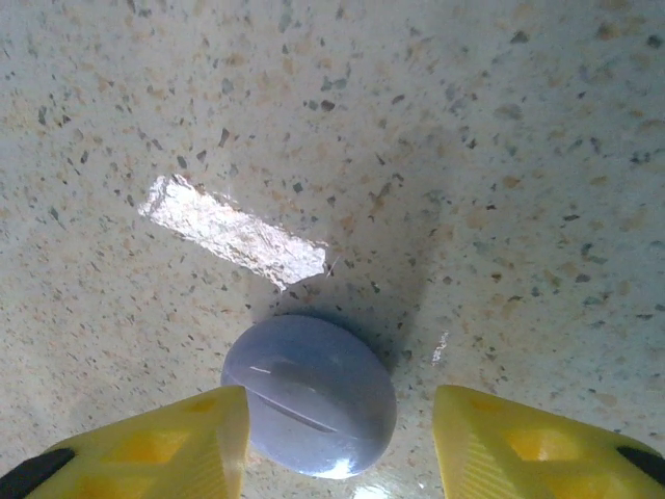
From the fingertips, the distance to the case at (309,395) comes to 0.8 centimetres.
